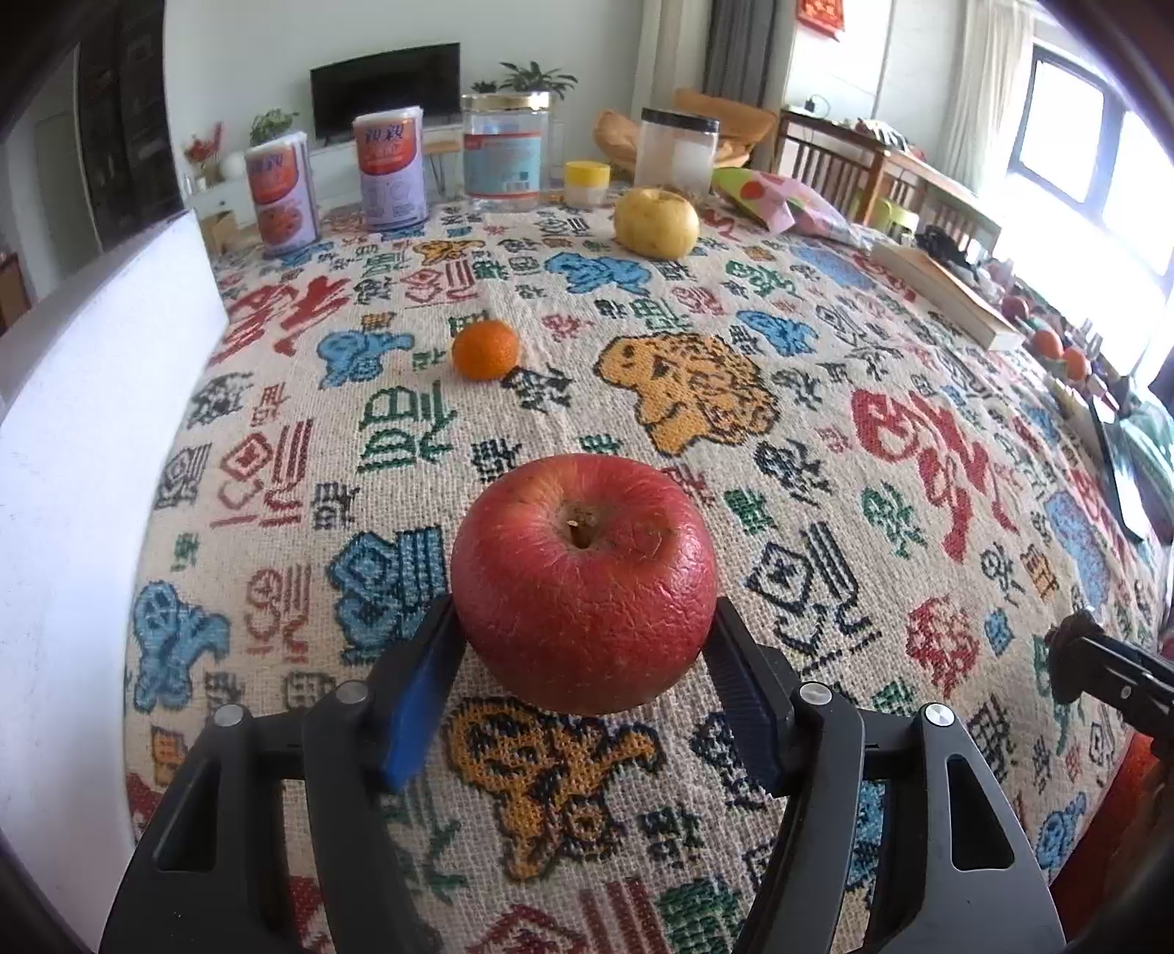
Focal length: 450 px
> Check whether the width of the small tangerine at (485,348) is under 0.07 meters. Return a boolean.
True
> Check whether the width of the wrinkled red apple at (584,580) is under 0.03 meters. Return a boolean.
False
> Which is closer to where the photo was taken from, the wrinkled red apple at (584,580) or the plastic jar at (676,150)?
The wrinkled red apple is nearer the lens.
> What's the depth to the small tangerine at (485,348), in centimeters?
Depth: 19.3 centimeters.
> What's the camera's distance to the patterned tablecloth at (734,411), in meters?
It's roughly 0.205 meters from the lens.
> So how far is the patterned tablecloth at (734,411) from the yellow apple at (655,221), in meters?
roughly 0.178 meters
